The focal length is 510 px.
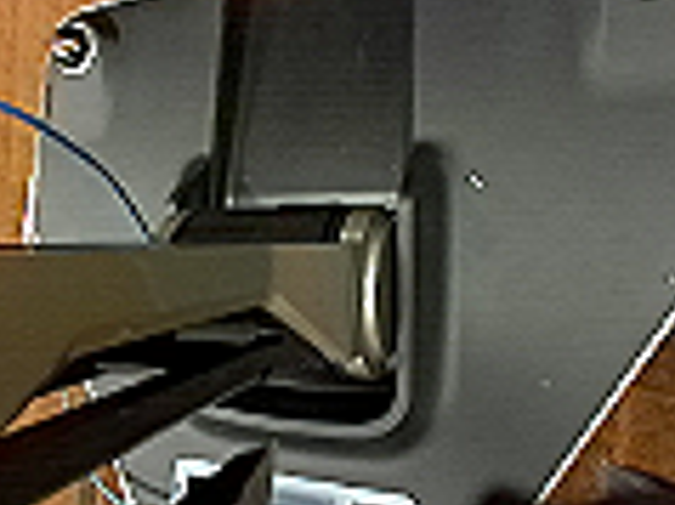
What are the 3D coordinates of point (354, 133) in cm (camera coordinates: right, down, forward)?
(1.6, -10.6, 45.3)

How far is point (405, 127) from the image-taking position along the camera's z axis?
43.1 centimetres

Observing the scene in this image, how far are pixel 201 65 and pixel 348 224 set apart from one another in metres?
0.267

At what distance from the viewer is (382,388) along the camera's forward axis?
0.393 metres

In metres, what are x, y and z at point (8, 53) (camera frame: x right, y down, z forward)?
(-0.624, -0.379, 0.995)

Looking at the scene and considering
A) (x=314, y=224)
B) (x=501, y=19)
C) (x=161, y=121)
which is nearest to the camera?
(x=314, y=224)

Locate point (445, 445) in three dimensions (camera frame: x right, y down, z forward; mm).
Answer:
(77, 138, 363)

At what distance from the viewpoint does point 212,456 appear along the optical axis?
446 millimetres

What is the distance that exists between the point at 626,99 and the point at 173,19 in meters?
0.418

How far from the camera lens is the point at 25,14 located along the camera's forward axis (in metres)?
0.972

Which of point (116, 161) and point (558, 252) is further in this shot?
point (116, 161)

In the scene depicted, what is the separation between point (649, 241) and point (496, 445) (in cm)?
17.6

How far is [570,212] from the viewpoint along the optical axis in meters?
0.364

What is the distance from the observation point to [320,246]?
286 millimetres

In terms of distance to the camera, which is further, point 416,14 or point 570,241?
point 416,14

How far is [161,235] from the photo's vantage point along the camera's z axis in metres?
0.374

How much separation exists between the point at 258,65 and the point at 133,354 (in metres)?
0.366

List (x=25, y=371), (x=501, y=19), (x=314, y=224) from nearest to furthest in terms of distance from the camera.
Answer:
1. (x=25, y=371)
2. (x=314, y=224)
3. (x=501, y=19)

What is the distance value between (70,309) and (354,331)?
0.655 ft

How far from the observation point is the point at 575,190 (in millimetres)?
365

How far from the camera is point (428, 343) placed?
1.228 feet

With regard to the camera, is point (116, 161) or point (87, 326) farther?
point (116, 161)

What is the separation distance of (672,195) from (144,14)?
50.5 cm
